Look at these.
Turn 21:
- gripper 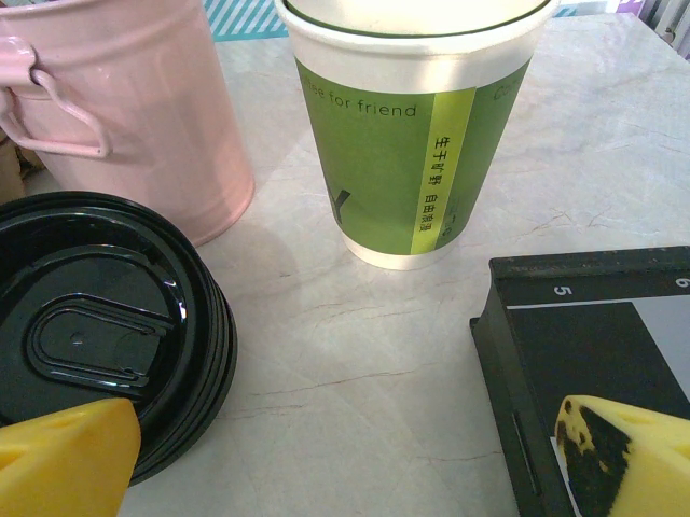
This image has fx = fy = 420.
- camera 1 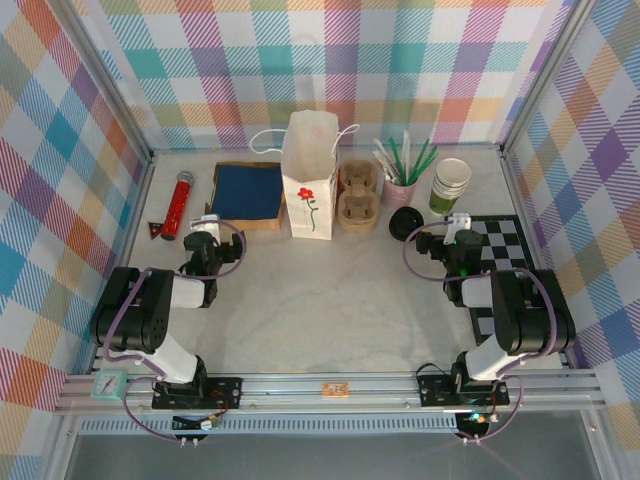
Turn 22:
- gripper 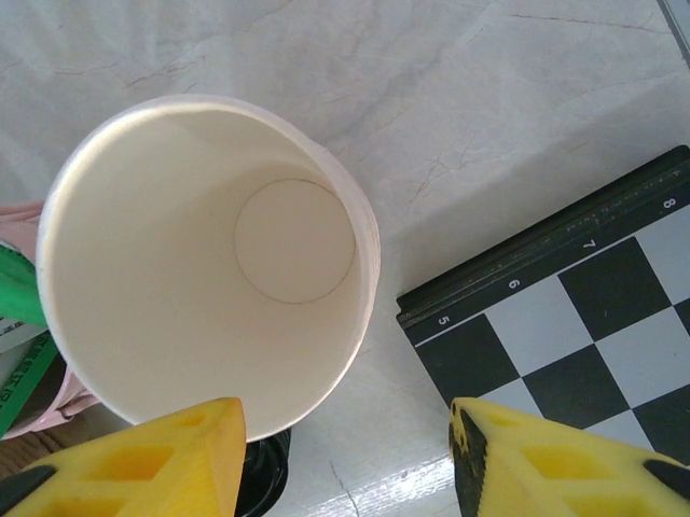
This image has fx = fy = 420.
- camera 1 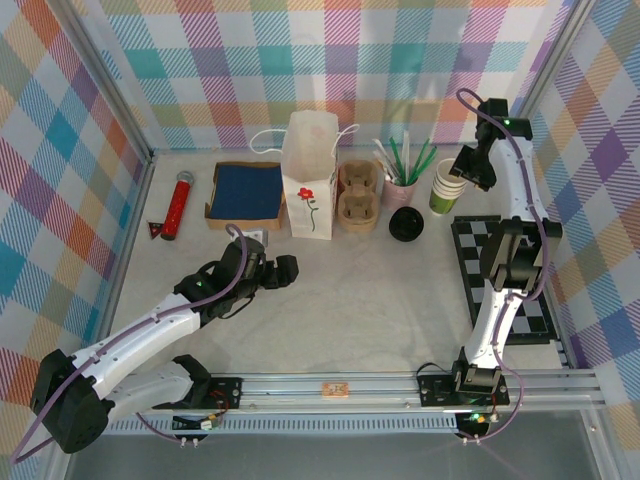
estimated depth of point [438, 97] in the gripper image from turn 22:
24.4 cm
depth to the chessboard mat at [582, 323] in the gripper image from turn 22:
21.2 cm
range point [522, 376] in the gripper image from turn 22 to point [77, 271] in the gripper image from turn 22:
20.5 cm
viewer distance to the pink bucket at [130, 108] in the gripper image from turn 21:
15.4 cm
